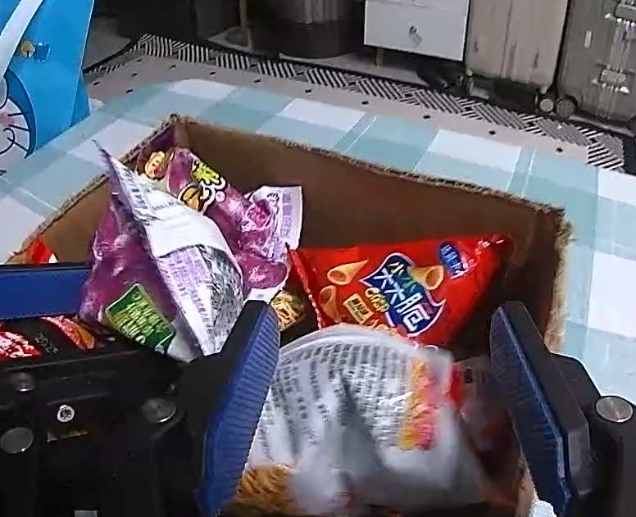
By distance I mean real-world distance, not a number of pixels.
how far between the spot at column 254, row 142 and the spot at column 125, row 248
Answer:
~10.3 cm
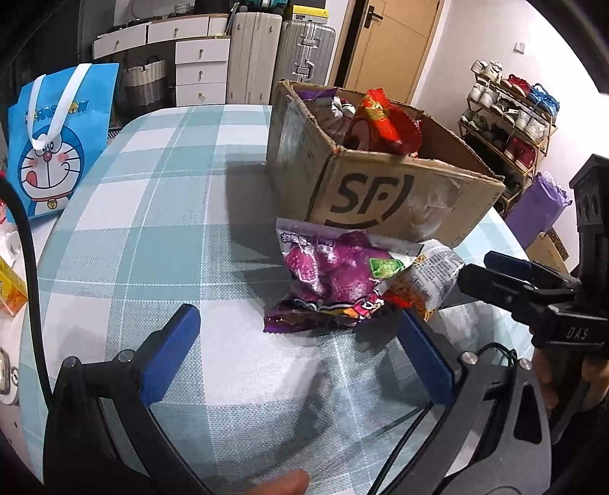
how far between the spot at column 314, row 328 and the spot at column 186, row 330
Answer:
~10.8 cm
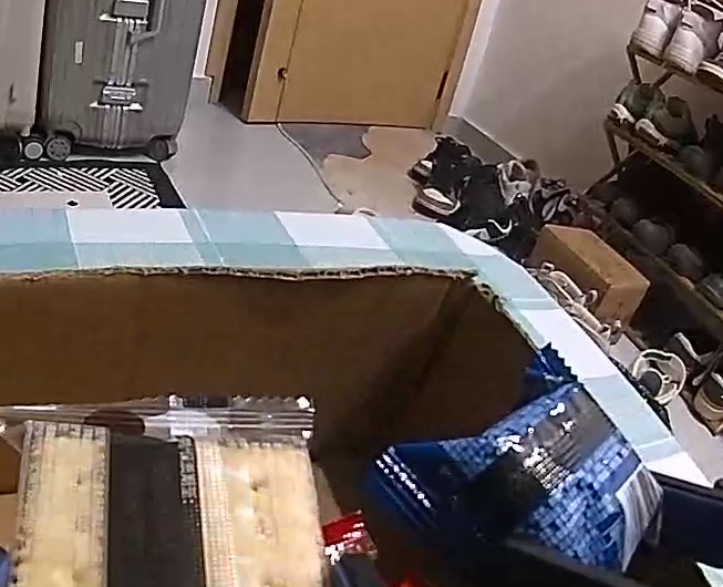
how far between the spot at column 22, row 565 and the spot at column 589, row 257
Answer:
~196.1 cm
